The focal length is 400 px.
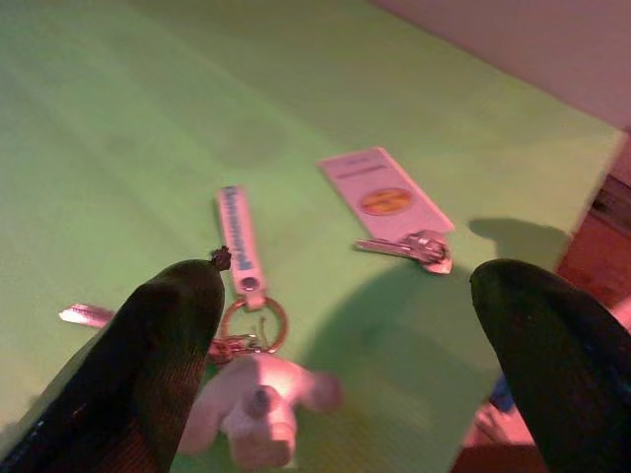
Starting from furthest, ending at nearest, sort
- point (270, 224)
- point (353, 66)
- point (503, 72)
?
point (503, 72) > point (353, 66) > point (270, 224)

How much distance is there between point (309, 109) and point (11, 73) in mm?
204

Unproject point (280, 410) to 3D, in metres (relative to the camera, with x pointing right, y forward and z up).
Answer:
(-0.014, 0.138, -0.059)

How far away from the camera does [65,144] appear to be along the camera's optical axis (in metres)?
0.23

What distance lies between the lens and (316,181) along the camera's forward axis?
258mm

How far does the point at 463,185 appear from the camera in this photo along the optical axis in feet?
0.95

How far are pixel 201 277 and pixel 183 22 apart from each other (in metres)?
0.35

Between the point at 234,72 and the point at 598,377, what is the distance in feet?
1.06

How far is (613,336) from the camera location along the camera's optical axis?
6.5cm

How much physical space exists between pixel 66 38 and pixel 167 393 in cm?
34.1

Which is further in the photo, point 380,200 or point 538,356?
point 380,200

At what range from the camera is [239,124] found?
0.28 metres

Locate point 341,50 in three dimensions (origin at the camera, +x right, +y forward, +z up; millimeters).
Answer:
(21, 388, 186)

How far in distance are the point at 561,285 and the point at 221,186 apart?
194mm

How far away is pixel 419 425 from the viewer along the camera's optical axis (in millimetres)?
172

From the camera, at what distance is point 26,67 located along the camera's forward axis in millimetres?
272

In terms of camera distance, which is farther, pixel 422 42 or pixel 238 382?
pixel 422 42

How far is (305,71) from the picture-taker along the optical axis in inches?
13.63

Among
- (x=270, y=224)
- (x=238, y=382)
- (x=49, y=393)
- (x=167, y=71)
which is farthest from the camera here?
(x=167, y=71)

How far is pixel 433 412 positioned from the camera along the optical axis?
0.18 meters

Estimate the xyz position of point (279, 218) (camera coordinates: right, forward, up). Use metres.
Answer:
(-0.023, 0.230, 0.013)

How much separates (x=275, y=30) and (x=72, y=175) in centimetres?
25.5
